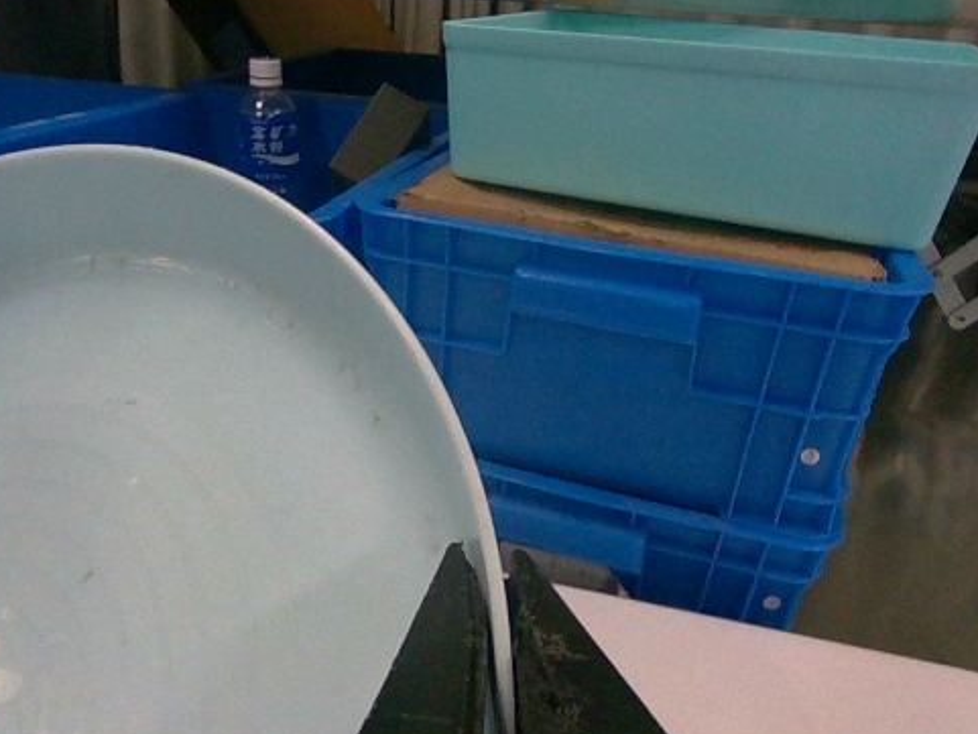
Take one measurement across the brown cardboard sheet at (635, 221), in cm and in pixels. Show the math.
Actual size ≈ 28.1 cm
Opposite edges: (411, 187), (877, 258)
Size in pixels = √((877 − 411)² + (258 − 187)²) = 471 px
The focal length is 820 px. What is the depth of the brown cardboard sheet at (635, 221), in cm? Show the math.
Depth = focal length × actual size / size in pixels = 820 × 28.1 / 471 = 48.9 cm
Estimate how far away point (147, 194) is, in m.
0.13
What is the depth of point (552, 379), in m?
0.49
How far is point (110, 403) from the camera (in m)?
0.13
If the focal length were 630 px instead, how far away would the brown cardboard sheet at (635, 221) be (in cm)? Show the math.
Depth = focal length × actual size / size in pixels = 630 × 28.1 / 471 = 37.6 cm
